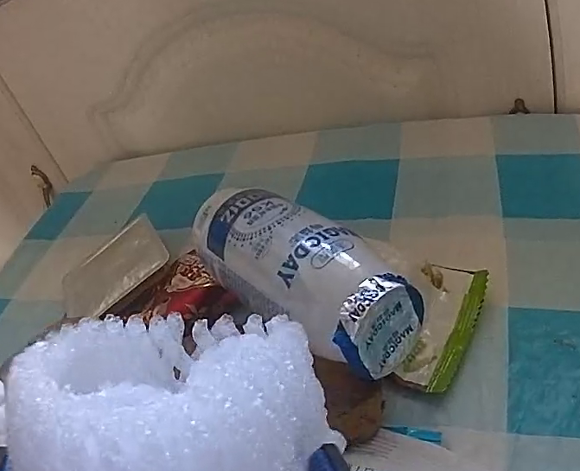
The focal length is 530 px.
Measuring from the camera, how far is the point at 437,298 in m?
0.213

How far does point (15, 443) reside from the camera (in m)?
0.089

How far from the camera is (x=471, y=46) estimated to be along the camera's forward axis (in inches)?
11.55

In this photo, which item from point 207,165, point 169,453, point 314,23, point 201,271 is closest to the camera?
point 169,453

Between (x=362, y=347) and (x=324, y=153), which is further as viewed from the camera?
(x=324, y=153)

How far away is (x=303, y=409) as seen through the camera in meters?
0.104

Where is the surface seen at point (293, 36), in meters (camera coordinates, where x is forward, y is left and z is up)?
(0.320, -0.007, 0.125)

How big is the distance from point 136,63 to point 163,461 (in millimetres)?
326

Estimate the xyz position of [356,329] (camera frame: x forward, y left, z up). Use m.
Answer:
(0.146, -0.019, -0.026)

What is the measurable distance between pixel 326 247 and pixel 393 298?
2.6 centimetres

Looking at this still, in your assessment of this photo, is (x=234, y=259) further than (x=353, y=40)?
No

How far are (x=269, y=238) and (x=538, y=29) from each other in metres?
0.223

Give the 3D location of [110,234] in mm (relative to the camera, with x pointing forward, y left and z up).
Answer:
(324, 113, 2)

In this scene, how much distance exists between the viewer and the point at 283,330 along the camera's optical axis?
119 millimetres

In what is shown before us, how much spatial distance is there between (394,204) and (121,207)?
0.598 ft

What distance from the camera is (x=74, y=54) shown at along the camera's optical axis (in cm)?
35.9

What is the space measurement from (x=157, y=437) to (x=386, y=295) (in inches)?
3.25

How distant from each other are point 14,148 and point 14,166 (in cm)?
2.4

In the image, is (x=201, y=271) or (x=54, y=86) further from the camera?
(x=54, y=86)

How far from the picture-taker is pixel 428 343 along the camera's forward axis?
0.638 ft

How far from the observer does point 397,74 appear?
32.1 centimetres

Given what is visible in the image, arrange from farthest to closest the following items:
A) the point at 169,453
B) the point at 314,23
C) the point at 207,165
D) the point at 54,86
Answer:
1. the point at 54,86
2. the point at 207,165
3. the point at 314,23
4. the point at 169,453

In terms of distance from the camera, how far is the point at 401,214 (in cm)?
26.2
